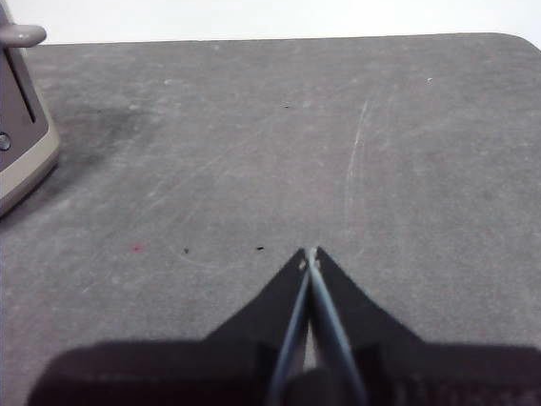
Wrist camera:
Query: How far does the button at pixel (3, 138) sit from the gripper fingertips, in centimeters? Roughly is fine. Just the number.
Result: 31
